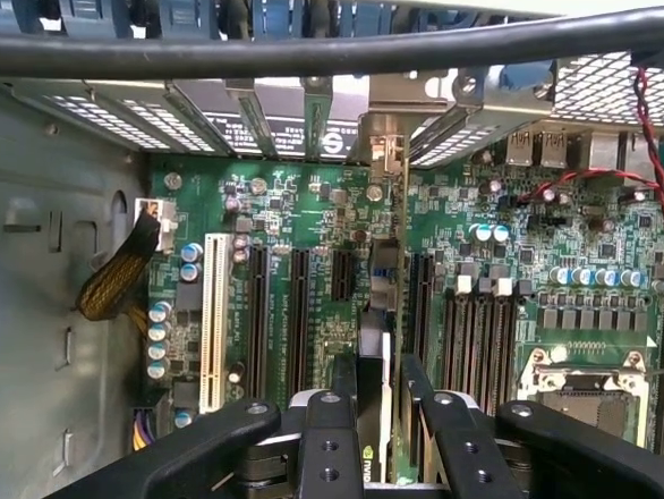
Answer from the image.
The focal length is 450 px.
Check if the spot at [256, 124] is closer to camera than the CPU socket at [581, 383].
A: Yes
B: No
=> A: Yes
From the camera, how far is the spot at [219, 466]?
A: 93 millimetres
B: 38 millimetres
C: 60 millimetres
=> A: 93 millimetres
Can you measure the CPU socket at [581, 383] to the spot at [261, 442]?
A: 133 millimetres
B: 321 millimetres
C: 500 millimetres
D: 206 millimetres
=> D: 206 millimetres
camera to the spot at [519, 77] distance pls
A: 170 millimetres
B: 109 millimetres
=> B: 109 millimetres
Tell me the distance from the viewpoint to the motherboard at [320, 219].
A: 325 millimetres
B: 227 millimetres
=> B: 227 millimetres
Need to know if the spot at [526, 185] is further from the camera than the spot at [307, 24].
A: No
B: Yes
=> B: Yes
Estimate the distance that separates the spot at [307, 24] and the motherboard at [320, 219].
A: 68 millimetres
B: 36 millimetres
C: 127 millimetres
D: 237 millimetres
=> C: 127 millimetres
